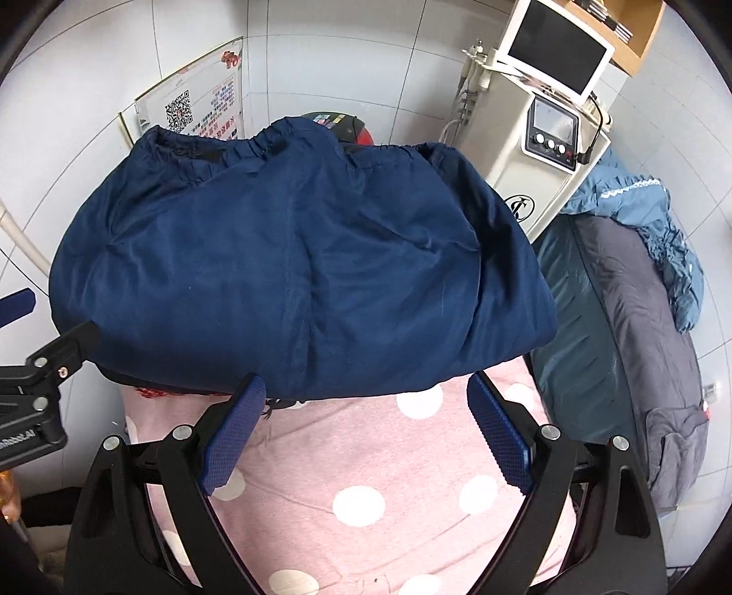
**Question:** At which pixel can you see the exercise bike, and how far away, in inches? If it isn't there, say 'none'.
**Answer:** none

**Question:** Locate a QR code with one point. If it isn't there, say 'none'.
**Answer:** x=180, y=111

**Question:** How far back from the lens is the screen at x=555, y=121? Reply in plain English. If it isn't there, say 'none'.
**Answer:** I'd estimate 22.2 in.

